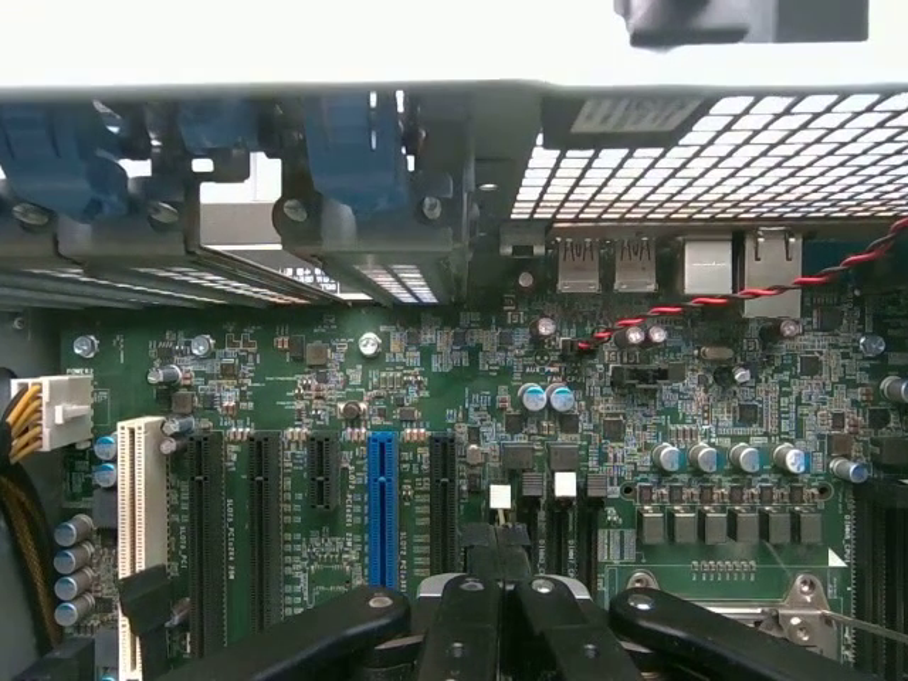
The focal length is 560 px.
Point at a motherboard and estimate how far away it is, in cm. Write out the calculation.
Position in the image: (338, 446)
Edge pixels: (67, 498), (857, 465)
Apparent size = √((857 - 67)² + (498 - 465)²) = 791 px
True size ≈ 27.2 cm
Depth = focal length × true size / apparent size = 560 × 27.2 / 791 = 19.3 cm
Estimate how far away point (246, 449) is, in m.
0.20
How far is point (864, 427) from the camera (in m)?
0.19
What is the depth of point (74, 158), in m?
0.07
